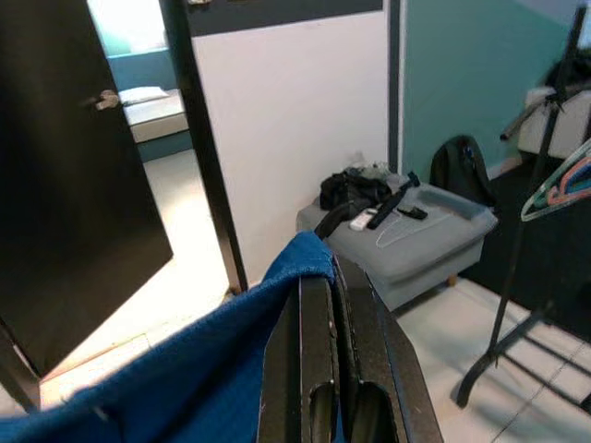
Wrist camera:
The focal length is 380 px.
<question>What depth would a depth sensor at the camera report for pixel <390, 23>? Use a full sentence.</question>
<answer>The distance between the lens and pixel <390, 23> is 128.1 cm.</answer>
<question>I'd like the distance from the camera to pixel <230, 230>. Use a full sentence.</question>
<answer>Seen from the camera, pixel <230, 230> lies at a depth of 123.9 cm.</answer>
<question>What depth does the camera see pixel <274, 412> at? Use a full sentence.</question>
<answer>The range from the camera to pixel <274, 412> is 6.2 cm.</answer>
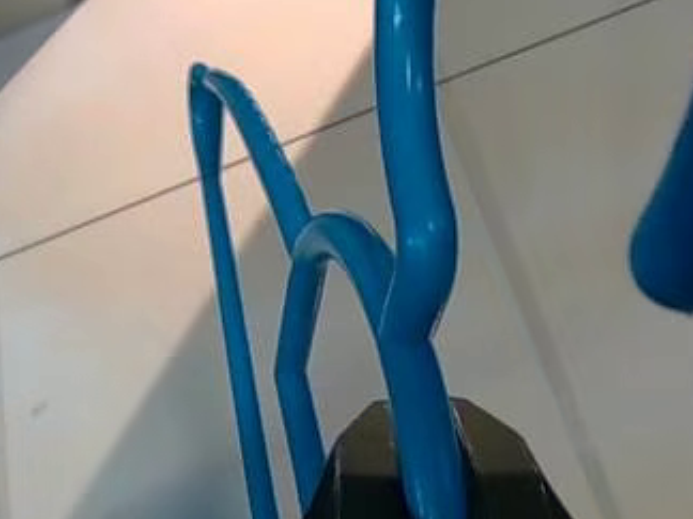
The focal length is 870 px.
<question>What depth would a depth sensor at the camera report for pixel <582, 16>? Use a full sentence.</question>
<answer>The distance between the lens and pixel <582, 16> is 88.7 cm.</answer>
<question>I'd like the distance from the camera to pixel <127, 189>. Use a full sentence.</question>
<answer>Seen from the camera, pixel <127, 189> lies at a depth of 94.1 cm.</answer>
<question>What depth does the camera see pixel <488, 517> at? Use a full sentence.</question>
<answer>The range from the camera to pixel <488, 517> is 7.4 cm.</answer>
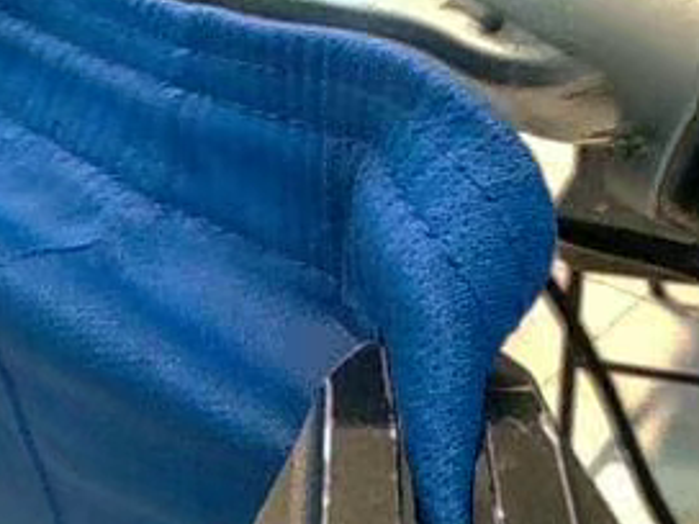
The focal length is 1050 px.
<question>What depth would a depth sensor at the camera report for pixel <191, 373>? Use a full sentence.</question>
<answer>The distance between the lens and pixel <191, 373> is 12.4 cm.</answer>
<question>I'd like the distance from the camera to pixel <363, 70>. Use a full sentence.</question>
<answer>Seen from the camera, pixel <363, 70> lies at a depth of 11.2 cm.</answer>
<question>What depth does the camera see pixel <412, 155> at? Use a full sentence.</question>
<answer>The range from the camera to pixel <412, 155> is 10.3 cm.</answer>
